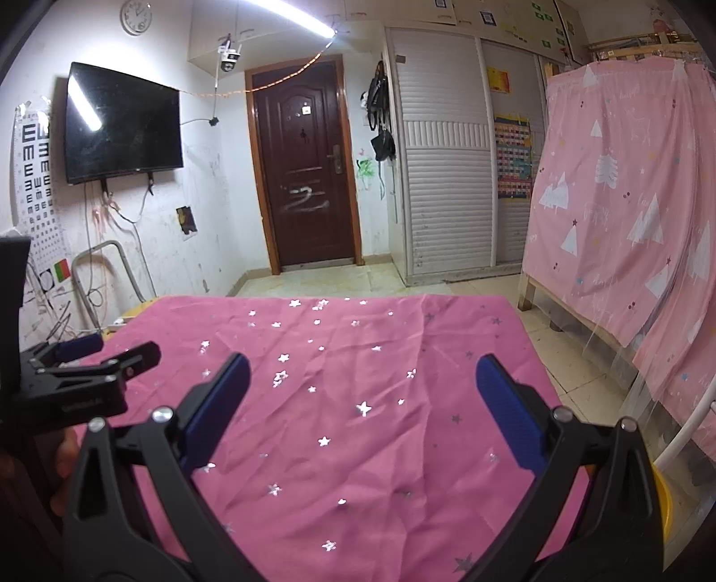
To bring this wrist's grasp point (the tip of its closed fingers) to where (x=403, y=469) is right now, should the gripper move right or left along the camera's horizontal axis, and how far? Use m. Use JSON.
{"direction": "right", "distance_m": 0.024}

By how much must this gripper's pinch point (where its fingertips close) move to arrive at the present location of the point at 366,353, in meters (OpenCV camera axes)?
(0.003, 0.032, 0.132)

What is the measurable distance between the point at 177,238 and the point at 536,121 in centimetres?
287.5

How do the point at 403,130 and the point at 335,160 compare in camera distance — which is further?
the point at 335,160

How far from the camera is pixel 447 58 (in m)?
1.447

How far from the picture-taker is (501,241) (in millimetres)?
2063

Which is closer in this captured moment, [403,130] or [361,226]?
[403,130]

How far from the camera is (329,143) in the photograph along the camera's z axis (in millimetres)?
2265

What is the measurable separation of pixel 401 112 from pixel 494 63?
3.226ft

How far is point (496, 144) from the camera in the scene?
1.758 m

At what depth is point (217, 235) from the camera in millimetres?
2070

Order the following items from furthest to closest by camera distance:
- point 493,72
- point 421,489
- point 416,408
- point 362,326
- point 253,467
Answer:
point 493,72, point 362,326, point 416,408, point 253,467, point 421,489

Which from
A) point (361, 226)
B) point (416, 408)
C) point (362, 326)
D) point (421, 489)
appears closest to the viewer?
point (421, 489)

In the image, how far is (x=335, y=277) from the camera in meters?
2.438

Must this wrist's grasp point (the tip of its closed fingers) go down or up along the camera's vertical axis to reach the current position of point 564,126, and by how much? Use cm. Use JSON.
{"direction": "up", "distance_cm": 89.8}

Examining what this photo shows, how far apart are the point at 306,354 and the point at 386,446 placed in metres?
0.134

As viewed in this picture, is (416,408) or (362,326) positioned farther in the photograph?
(362,326)

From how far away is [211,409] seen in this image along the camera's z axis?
73mm

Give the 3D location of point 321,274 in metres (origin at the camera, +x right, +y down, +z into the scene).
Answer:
(-0.380, -0.074, 2.517)

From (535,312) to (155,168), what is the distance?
2469mm

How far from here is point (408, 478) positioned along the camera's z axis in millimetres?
132

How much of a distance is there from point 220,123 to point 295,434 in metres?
2.765

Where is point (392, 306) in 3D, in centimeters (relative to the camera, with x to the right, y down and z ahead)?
(3.6, 2.9, 33.5)

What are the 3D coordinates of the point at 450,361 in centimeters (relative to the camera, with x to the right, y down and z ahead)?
(7.9, 7.1, 23.5)

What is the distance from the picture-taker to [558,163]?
1138mm

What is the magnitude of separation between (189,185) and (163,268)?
0.687 m

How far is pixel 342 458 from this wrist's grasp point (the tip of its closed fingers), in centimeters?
8.3
